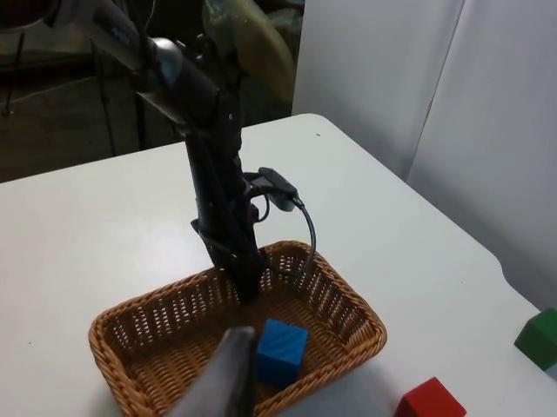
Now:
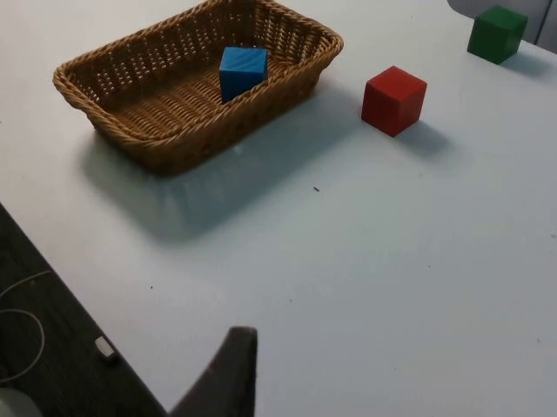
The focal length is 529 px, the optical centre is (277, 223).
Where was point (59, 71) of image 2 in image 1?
[97, 324]
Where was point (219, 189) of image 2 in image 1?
out of view
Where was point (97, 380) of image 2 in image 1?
out of view
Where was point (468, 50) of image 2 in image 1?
[515, 344]
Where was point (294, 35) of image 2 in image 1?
[339, 303]
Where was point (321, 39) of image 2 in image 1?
[365, 322]
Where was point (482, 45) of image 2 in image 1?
[530, 347]
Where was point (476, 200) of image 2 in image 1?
out of view
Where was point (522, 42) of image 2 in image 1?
out of view
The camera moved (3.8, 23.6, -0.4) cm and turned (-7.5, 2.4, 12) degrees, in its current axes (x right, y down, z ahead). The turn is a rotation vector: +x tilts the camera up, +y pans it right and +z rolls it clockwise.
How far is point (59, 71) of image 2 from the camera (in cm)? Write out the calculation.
Match in image 1: (97, 324)
Lens distortion: small
Corrected for the turn = (97, 324) rotated by (7.5, -2.4, -12) degrees = (94, 292)
Disparity in y = 292 - 71 = 221 px
Pixels from centre = 292 - 223 = 69 px
Depth = (focal length × move down - pixels from centre × move ahead) / disparity = (529 × 23.6 - 69 × (-0.4)) / 221 = (12484.4 - (-27.6)) / 221 = 12512 / 221 = 56.6 cm
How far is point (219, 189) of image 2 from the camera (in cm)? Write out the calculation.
Match in image 1: out of view, so can't triangulate
Depth ≈ 54.9 cm
